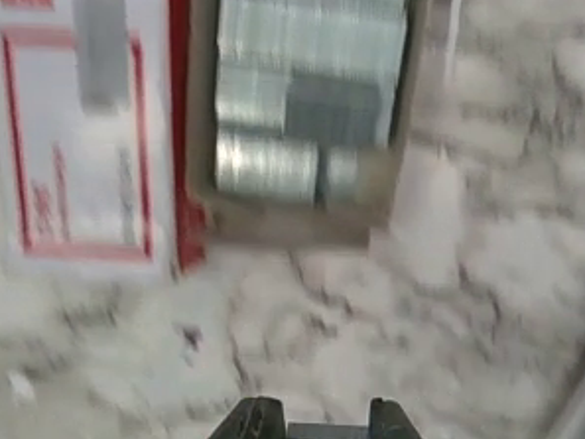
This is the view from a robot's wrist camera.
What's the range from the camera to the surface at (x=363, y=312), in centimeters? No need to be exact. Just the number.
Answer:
19
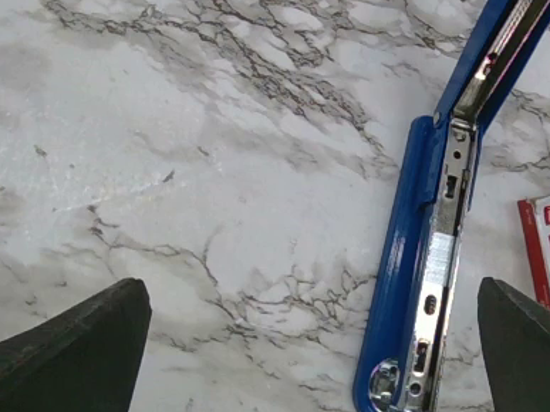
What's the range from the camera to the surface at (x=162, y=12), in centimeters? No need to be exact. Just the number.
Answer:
30
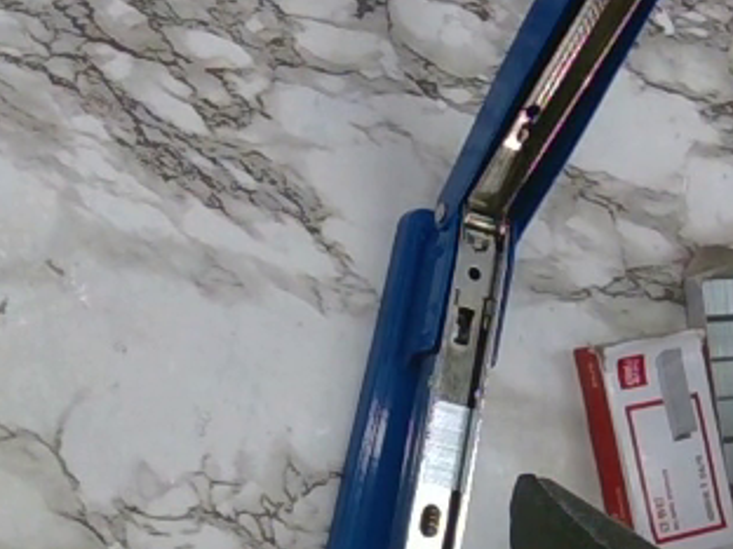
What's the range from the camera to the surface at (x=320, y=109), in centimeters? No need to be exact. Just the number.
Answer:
32
